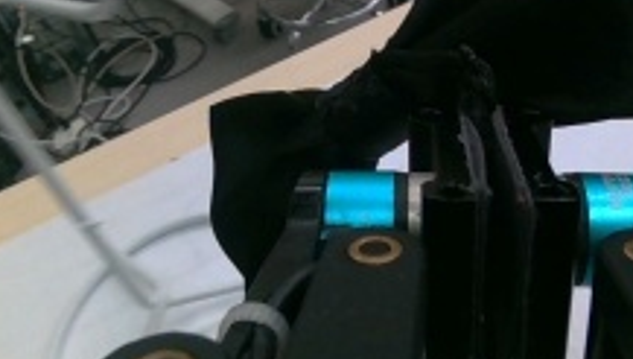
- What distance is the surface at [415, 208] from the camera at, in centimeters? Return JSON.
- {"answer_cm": 8.4}
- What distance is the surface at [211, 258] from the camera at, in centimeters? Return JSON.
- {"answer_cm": 35.8}
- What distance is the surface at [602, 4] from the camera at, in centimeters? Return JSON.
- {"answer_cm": 8.9}
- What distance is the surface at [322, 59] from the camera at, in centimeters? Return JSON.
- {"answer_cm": 48.8}
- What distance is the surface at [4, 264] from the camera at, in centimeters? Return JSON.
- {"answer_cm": 39.0}
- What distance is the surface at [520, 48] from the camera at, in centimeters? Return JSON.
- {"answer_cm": 10.0}
